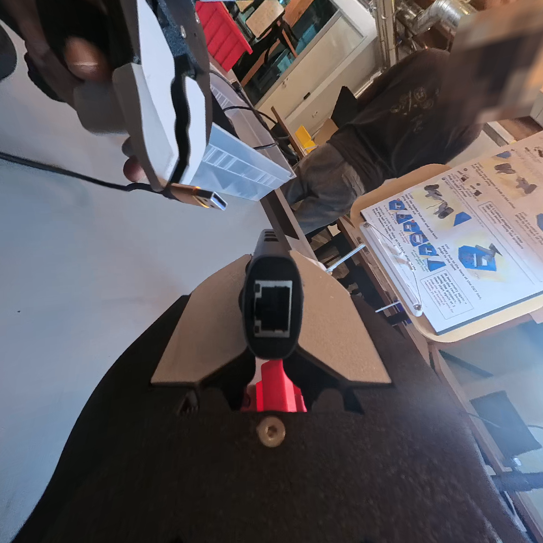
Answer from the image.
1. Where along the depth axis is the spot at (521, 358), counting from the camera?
About 106.1 inches.
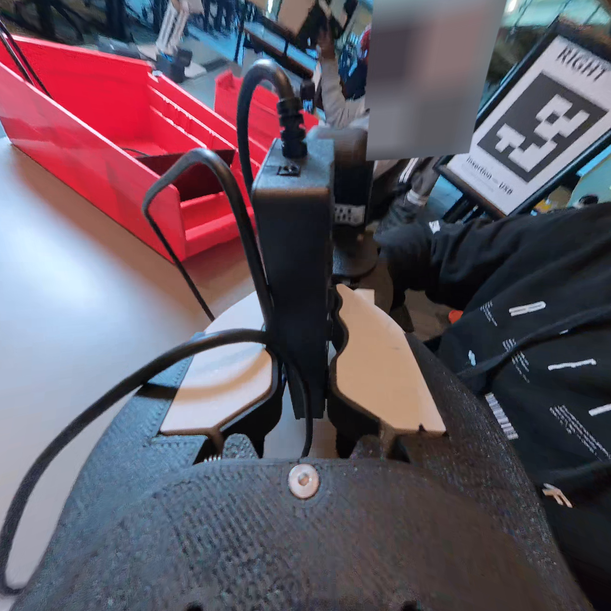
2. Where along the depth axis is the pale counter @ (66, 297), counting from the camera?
About 9.2 inches.
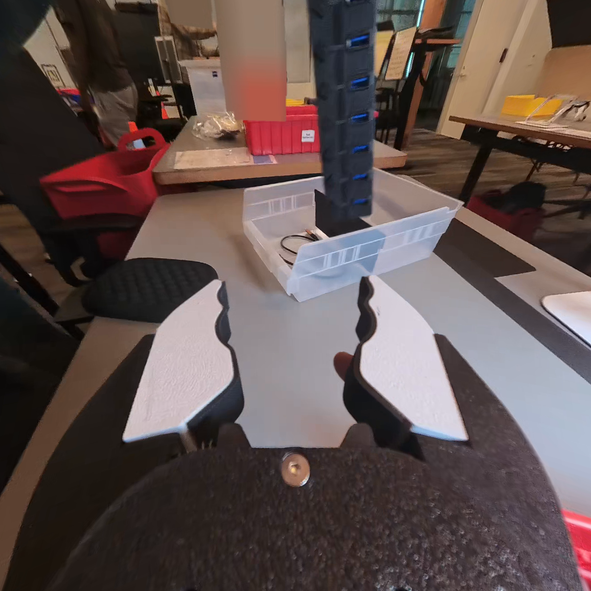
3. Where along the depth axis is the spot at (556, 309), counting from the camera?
About 13.6 inches.
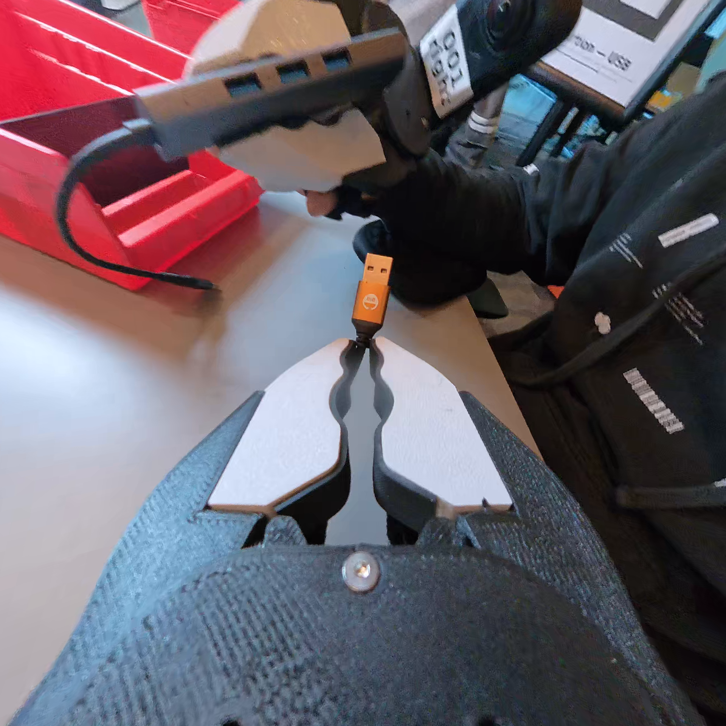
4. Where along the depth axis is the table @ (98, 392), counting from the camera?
About 7.6 inches.
